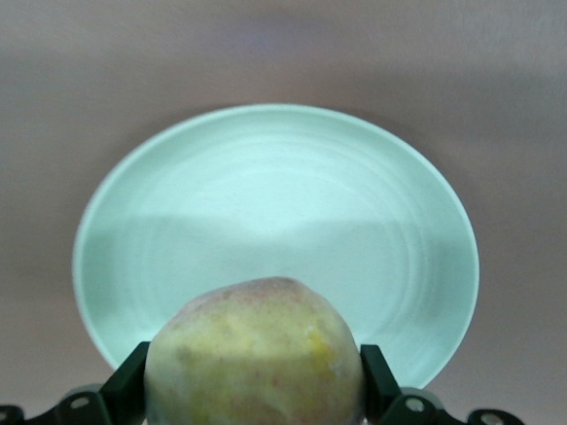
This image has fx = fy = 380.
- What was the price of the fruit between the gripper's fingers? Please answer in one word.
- Indeterminable
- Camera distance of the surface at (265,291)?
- 5 inches
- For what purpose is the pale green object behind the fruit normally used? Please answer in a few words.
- Serving or holding food
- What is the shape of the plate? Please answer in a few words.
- Round
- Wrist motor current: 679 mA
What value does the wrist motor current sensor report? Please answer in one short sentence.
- The wrist motor current sensor reports 679 mA.
